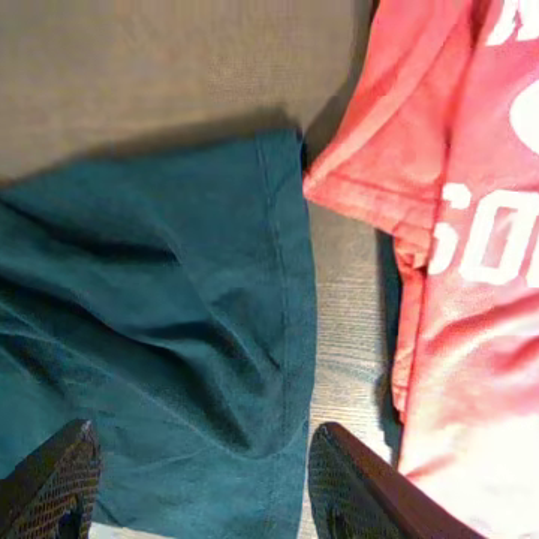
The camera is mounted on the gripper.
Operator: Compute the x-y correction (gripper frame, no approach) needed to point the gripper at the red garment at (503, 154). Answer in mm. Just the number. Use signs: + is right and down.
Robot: 157, -20
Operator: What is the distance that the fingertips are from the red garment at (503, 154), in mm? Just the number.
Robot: 243
